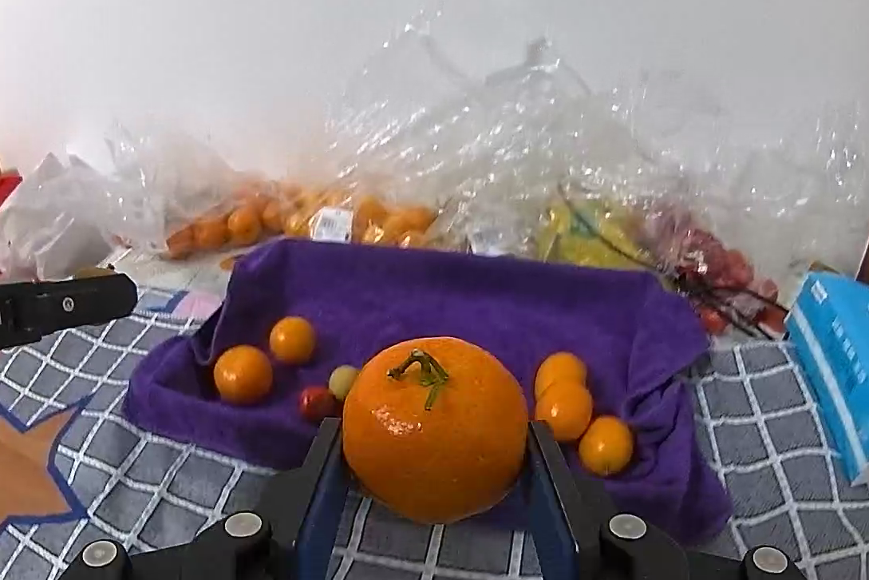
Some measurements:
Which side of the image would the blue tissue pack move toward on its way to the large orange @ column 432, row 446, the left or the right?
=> left
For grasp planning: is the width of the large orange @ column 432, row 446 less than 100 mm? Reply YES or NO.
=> YES
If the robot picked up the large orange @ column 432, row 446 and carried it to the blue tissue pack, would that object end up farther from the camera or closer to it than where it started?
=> farther
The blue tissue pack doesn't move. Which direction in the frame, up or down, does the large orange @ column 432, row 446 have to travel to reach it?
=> up
